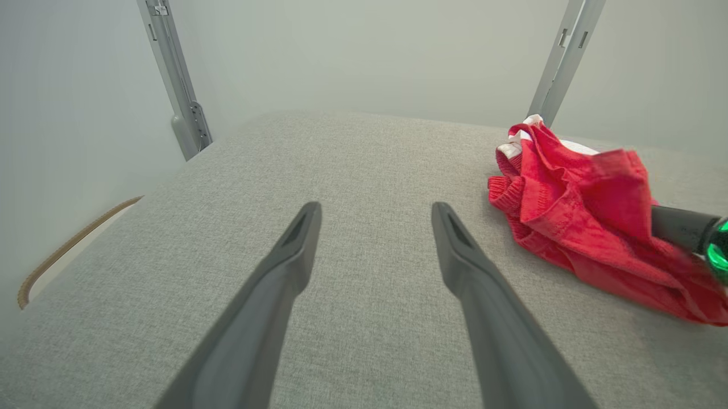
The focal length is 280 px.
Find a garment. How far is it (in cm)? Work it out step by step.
Position in the image: (572, 197)
Edges: (594, 286), (640, 161)
Apparent size = sqrt((640 - 594)^2 + (286 - 161)^2) = 133 px
Actual size ≈ 9.9 cm
Distance from the camera = focal length * actual size / apparent size = 280 * 9.9 / 133 = 20.8 cm
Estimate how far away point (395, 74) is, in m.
0.724
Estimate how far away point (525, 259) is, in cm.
23.3
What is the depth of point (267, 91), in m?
0.807
